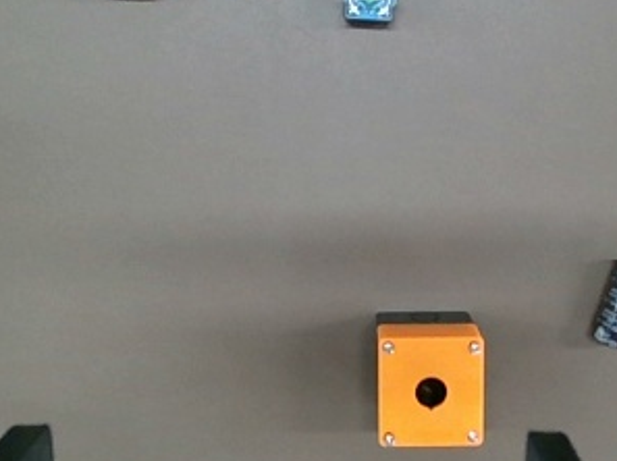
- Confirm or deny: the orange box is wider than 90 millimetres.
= no
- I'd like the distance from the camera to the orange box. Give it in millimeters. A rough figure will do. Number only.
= 548
